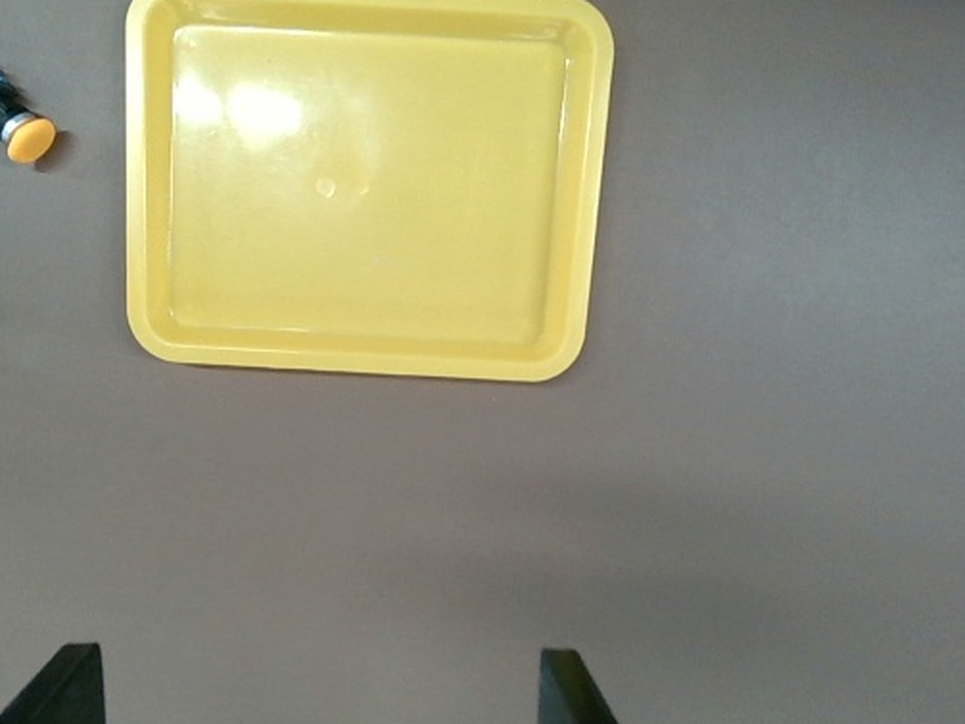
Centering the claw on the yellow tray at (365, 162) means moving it 0.6 cm to the right and 18.5 cm up.
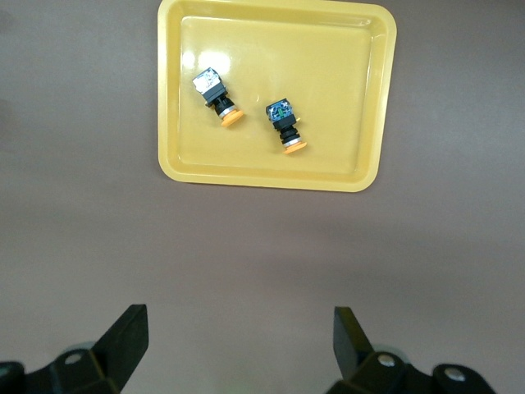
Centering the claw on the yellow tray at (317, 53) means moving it 9.4 cm to the right and 23.9 cm up.
